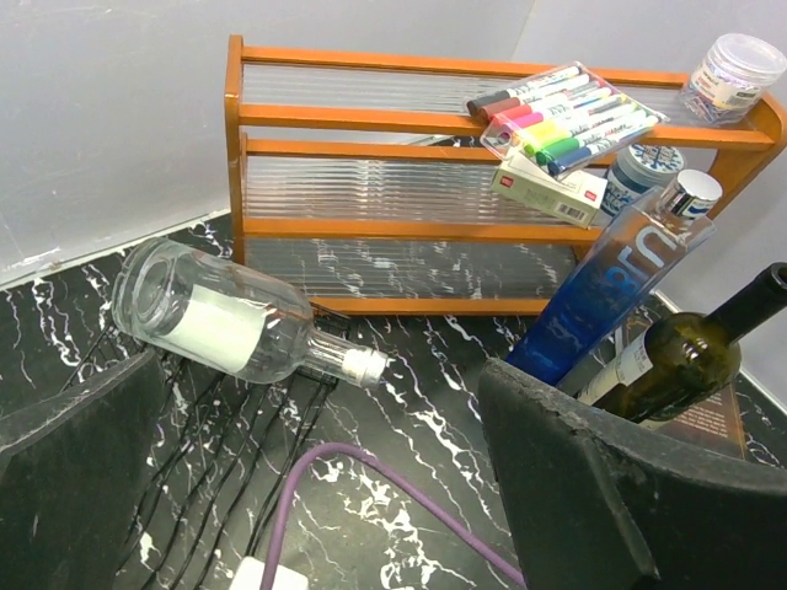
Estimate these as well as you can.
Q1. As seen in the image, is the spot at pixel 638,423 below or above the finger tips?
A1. In the image, the spot at pixel 638,423 is below the finger tips.

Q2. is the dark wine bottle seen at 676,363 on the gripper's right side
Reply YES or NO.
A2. YES

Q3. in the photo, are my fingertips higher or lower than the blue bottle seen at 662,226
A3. In the photo, the fingertips appear lower than the blue bottle seen at 662,226.

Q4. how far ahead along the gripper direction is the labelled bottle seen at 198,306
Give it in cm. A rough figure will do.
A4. Around 21cm forward.

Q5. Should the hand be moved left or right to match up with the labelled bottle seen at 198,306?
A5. Left, judging by the image.

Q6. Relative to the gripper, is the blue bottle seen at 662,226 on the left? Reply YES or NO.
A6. NO

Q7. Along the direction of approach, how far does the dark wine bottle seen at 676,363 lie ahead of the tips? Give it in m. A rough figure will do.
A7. Looks like 0.16m.

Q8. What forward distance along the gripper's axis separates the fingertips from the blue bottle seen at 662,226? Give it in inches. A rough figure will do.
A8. The blue bottle seen at 662,226: 9in.

